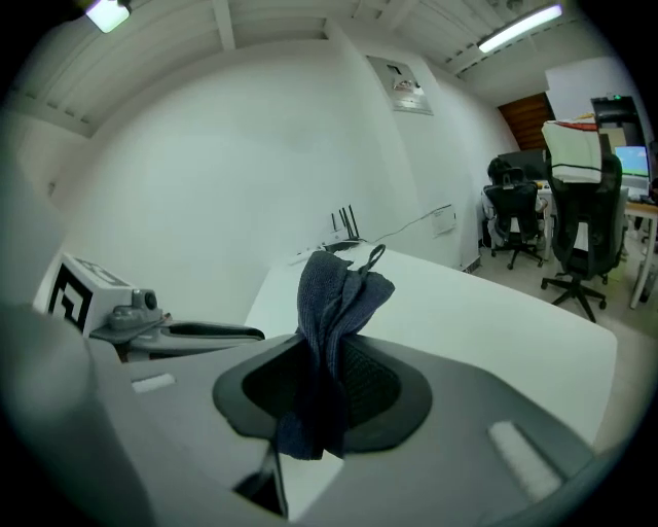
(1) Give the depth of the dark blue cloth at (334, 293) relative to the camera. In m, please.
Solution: 0.104 meters
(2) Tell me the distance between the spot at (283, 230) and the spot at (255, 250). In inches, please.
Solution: 8.7 inches
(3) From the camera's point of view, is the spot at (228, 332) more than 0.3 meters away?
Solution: no
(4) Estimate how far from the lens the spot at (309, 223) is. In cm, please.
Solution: 100.5 centimeters
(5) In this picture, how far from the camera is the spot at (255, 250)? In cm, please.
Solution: 94.3 centimeters
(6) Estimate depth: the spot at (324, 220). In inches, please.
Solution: 40.4 inches
